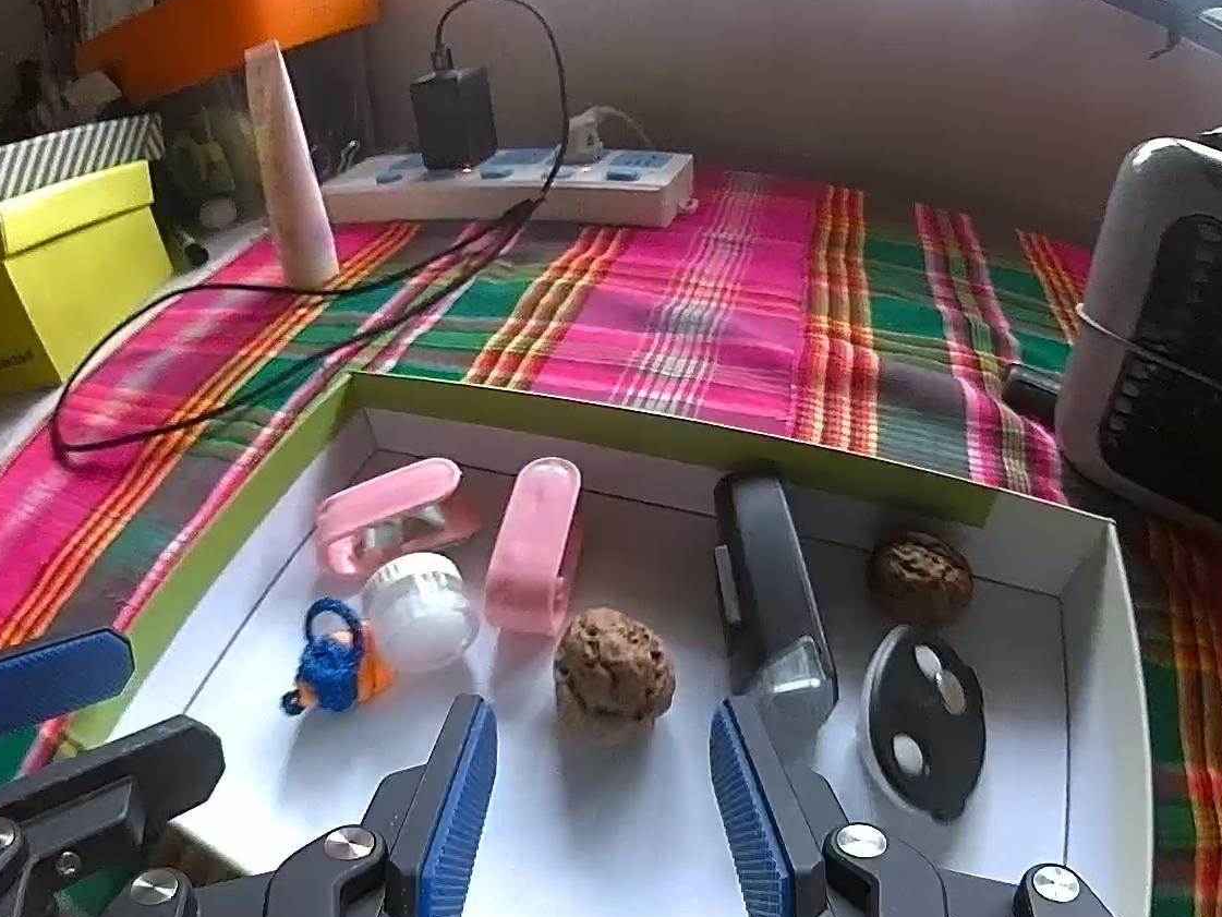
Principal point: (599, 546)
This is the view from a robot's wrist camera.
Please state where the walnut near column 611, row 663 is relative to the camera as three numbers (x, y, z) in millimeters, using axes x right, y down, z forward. (3, 25, 139)
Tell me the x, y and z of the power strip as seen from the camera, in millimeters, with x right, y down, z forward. (19, -203, 339)
